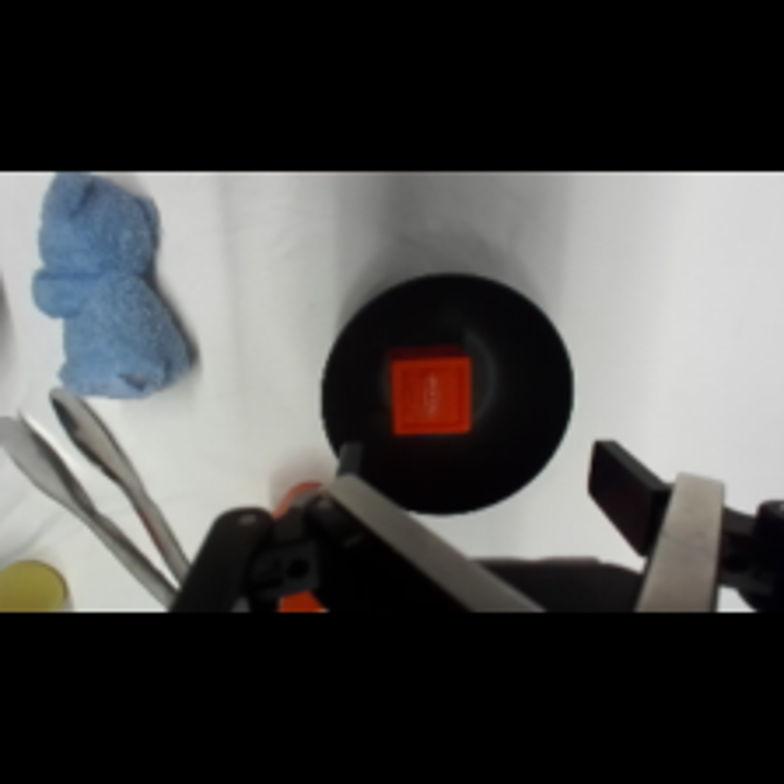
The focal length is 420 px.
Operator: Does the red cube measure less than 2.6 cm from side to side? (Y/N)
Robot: N
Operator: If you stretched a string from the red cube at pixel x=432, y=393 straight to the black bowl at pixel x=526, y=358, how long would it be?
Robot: 8 cm
